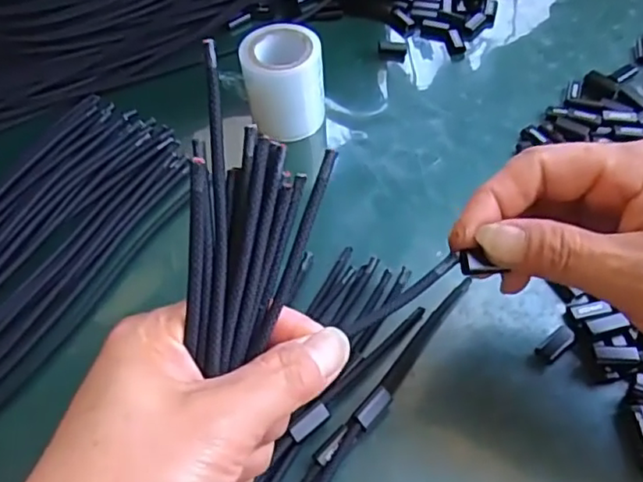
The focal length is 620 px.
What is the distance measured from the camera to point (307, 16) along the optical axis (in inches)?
17.64

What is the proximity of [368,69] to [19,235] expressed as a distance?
0.239 meters

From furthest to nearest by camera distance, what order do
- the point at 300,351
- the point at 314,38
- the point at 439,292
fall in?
the point at 314,38 > the point at 439,292 > the point at 300,351

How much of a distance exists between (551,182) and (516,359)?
10.2 centimetres

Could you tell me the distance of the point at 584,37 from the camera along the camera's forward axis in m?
0.426

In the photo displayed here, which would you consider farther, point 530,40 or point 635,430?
point 530,40

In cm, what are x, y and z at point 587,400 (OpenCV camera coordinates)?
(11.8, 7.1, 27.5)

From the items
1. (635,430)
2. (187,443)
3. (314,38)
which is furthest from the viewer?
(314,38)

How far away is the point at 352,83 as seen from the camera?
0.409 metres

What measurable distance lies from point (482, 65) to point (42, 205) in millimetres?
286

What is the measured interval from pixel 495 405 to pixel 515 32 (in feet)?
0.903

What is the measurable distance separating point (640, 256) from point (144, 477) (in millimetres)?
164

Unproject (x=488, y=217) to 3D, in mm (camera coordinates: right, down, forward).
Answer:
(60, -9, 223)

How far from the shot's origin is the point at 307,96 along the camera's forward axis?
36.8cm

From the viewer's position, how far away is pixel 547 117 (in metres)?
0.374

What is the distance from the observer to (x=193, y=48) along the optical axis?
0.425 meters

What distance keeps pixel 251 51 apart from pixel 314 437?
0.214 m

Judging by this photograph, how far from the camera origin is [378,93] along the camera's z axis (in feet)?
1.321

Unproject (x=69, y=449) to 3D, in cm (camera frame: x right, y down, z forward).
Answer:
(-7.0, 5.8, 17.1)

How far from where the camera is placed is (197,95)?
1.357ft

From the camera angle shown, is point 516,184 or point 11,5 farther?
point 11,5

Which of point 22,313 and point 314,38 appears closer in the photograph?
point 22,313

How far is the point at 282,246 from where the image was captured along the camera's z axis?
0.217 meters
